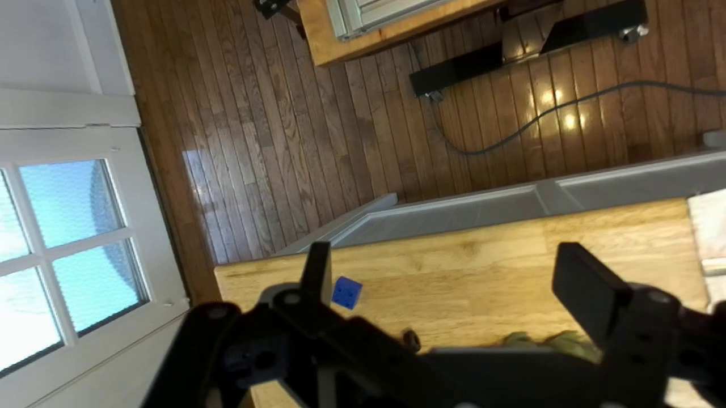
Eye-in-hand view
The camera depth at the blue block at x=346, y=292 is 54.0cm.
The estimated depth of the point at x=659, y=363 from the camera is 8.4cm.
The camera depth at the point at x=485, y=228 is 50.0cm.
From where the picture was taken, the point at x=211, y=288 is about 181.8cm away.
